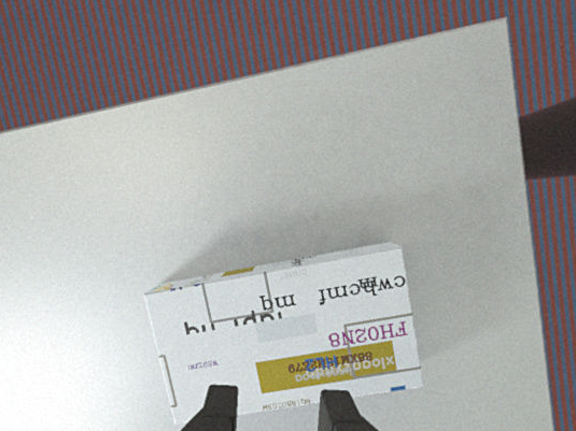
Q: Along the approach direction, how far must the gripper still advance to reach the point at <234, 224>? Reply in plain English.
A: Approx. 5.0 in.
Q: Along the approach direction, how far must the gripper still advance to reach the box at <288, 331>? Reply in plain English.
A: Approx. 3.7 in.
Q: Along the approach direction, how far must the gripper still advance to reach the point at <324, 283>? Reply in plain English.
A: Approx. 3.7 in.
Q: Along the approach direction, how far must the gripper still advance to reach the point at <227, 267>? Reply in plain English.
A: Approx. 5.0 in.
Q: lateral/vertical alignment correction for the point at <324, 283>
Reply in plain English.
A: Translate 1.2 in right and 0.9 in up.
Q: How far to the side of the end effector does the box lie? Reply in plain English.
A: Best guess: 0.4 in right.
Q: How far across, left or right, is the point at <234, 224> from the jaws? Reply in plain English.
A: Probably 0.8 in left.
